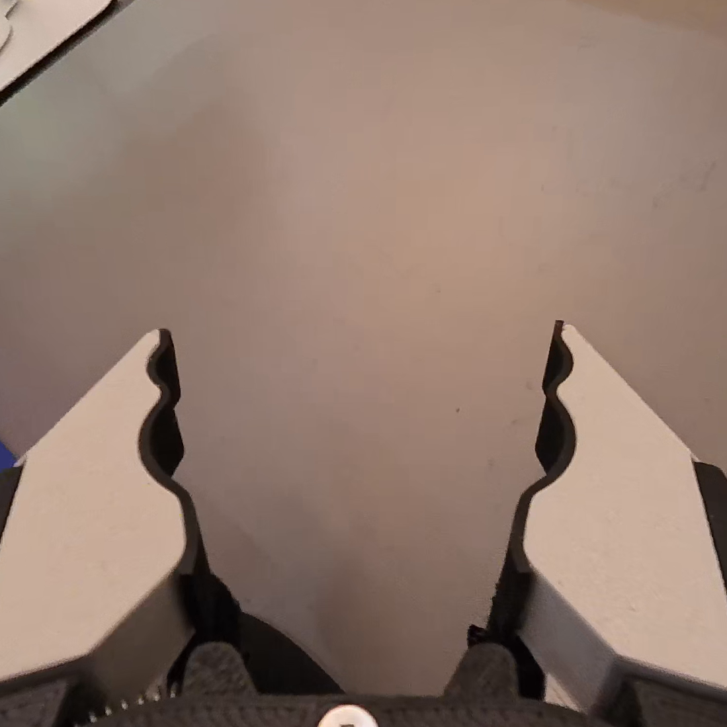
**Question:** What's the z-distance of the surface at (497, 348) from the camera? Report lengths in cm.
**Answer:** 19.3 cm

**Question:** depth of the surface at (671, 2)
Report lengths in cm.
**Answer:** 25.3 cm

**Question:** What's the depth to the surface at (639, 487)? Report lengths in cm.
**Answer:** 8.1 cm

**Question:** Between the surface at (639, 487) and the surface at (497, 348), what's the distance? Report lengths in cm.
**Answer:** 11.4 cm

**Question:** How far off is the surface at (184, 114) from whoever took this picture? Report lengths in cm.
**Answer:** 31.3 cm

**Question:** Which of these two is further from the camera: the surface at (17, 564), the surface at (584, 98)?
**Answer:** the surface at (584, 98)

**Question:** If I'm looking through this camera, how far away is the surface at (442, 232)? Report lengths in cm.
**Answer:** 22.4 cm

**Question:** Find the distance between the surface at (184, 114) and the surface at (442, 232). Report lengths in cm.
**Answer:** 18.7 cm

